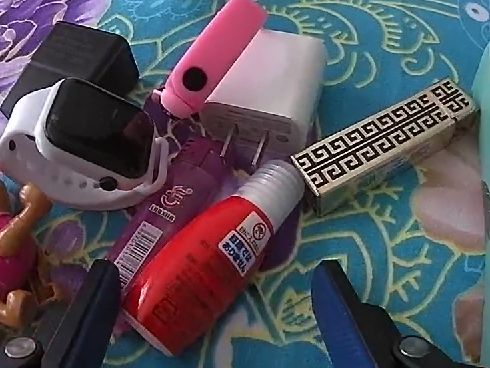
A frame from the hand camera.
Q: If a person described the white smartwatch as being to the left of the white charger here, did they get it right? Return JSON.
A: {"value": "yes"}
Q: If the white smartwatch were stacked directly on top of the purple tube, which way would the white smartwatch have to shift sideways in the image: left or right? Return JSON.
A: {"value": "right"}
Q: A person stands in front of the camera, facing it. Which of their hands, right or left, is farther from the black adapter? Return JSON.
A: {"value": "left"}
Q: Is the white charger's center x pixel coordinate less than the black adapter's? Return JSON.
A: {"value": "no"}
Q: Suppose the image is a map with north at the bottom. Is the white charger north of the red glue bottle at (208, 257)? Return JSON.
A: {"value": "no"}
